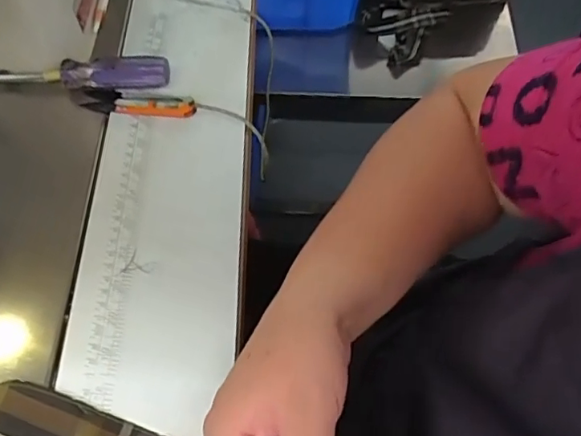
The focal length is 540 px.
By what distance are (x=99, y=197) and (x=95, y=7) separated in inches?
7.82

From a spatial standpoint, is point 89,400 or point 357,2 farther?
point 357,2

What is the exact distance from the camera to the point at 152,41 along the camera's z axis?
1.575ft

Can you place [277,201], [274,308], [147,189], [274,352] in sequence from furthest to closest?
[277,201], [147,189], [274,308], [274,352]

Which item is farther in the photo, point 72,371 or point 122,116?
point 122,116

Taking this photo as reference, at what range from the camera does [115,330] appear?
14.21 inches

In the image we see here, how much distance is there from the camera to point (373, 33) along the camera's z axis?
81.9 centimetres

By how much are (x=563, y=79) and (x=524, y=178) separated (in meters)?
0.06

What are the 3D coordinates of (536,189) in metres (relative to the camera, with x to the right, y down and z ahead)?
(0.142, -0.017, 0.330)

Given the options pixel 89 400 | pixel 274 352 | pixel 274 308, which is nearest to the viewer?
pixel 274 352

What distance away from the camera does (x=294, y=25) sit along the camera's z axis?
0.86m

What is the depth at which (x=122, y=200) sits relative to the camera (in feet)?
1.34

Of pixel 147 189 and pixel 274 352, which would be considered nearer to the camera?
pixel 274 352

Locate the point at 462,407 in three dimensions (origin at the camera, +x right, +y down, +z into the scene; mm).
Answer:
(95, 105, 310)

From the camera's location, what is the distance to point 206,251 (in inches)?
15.90

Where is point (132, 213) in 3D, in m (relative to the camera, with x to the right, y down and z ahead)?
(-0.122, -0.003, 0.406)

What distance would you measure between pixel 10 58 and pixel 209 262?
24.6 centimetres

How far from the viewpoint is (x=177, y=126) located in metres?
0.45

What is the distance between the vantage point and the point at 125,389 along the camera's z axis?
1.122ft

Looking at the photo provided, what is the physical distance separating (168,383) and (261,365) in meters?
0.11

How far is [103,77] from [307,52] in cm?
43.0

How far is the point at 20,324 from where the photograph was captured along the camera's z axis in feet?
1.48

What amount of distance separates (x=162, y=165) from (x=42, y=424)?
0.21 meters
